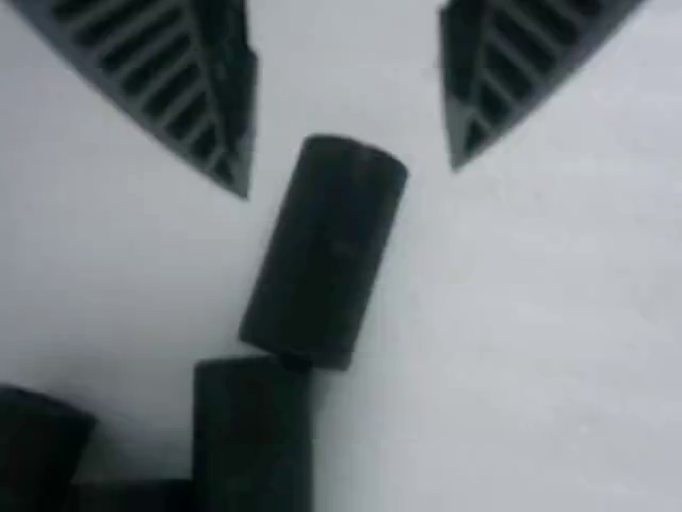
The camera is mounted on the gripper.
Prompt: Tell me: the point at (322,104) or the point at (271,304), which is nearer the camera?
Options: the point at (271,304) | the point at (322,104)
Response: the point at (271,304)

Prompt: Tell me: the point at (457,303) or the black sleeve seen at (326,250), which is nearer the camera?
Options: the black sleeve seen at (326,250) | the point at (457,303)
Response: the black sleeve seen at (326,250)

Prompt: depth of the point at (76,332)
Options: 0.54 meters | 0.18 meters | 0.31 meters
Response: 0.18 meters

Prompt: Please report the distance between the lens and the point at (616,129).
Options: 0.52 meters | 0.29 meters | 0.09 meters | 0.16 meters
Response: 0.16 meters

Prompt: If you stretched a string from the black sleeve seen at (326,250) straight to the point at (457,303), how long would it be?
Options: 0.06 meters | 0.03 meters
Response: 0.06 meters

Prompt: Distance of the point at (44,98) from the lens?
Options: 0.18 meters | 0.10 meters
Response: 0.18 meters

